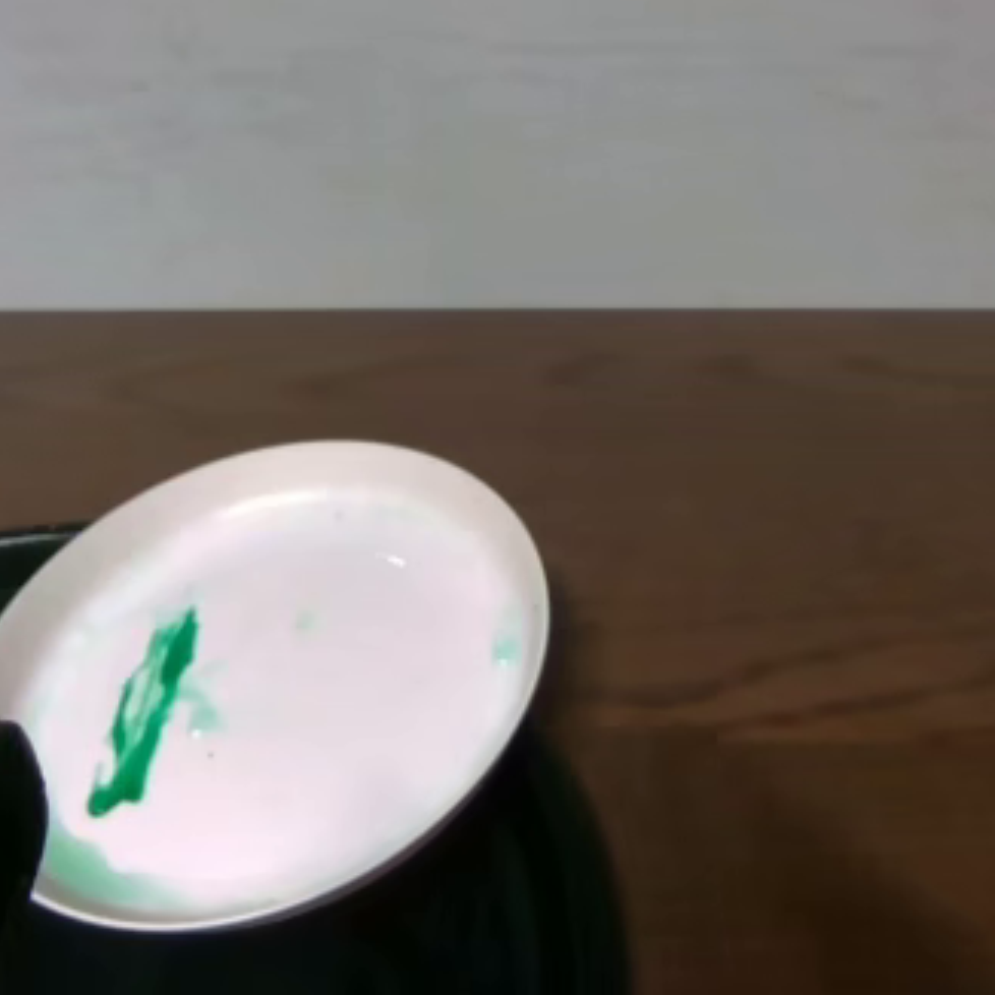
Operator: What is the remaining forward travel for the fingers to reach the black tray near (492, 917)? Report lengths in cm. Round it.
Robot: ~11 centimetres
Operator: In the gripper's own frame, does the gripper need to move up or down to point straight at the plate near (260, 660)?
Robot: down
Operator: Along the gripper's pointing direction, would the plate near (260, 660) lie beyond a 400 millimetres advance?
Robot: nope
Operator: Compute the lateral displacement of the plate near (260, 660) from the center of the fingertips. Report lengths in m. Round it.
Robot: left by 0.08 metres
